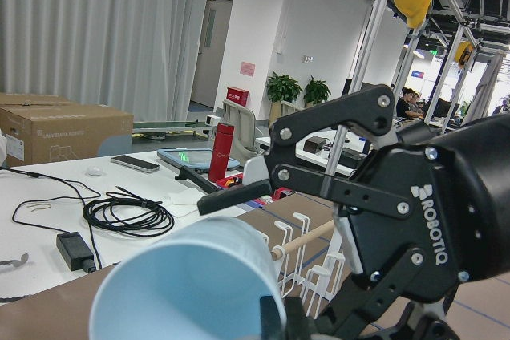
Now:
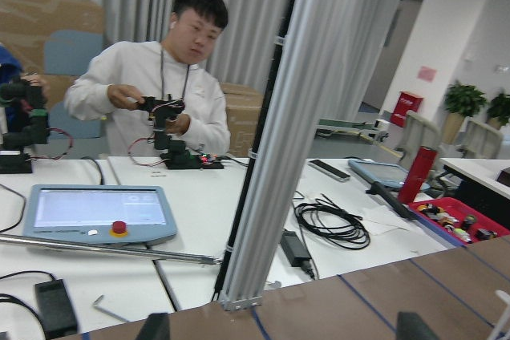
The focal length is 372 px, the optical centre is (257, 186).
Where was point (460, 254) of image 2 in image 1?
[257, 214]
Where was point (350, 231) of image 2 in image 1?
[149, 218]
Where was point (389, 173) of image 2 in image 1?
[200, 157]
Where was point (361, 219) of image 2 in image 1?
[162, 203]
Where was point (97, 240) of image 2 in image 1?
out of view
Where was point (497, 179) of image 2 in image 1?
[303, 148]
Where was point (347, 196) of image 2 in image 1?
[153, 185]
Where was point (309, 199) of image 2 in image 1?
[105, 195]
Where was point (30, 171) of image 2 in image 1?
out of view
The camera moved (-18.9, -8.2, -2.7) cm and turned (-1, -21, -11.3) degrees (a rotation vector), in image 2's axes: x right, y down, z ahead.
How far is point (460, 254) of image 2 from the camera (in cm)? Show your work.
Match in image 1: (257, 214)
Lens distortion: small
Corrected for the turn = (257, 214) rotated by (1, 21, 11.3) degrees = (393, 223)
Disparity in x = 393 - 460 = -67 px
Pixels from centre = 393 - 257 = 136 px
Depth = (focal length * move right - pixels from centre * move ahead) / disparity = (372 * (-18.9) - 136 * (-2.7)) / (-67) = (-7030.8 - (-367.2)) / (-67) = -6663.6 / (-67) = 99.5 cm
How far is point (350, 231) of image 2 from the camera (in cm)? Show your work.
Match in image 1: (149, 218)
Lens distortion: small
Corrected for the turn = (149, 218) rotated by (1, 21, 11.3) degrees = (284, 203)
Disparity in x = 284 - 350 = -66 px
Pixels from centre = 284 - 257 = 27 px
Depth = (focal length * move right - pixels from centre * move ahead) / disparity = (372 * (-18.9) - 27 * (-2.7)) / (-66) = (-7030.8 - (-72.9)) / (-66) = -6957.9 / (-66) = 105.4 cm
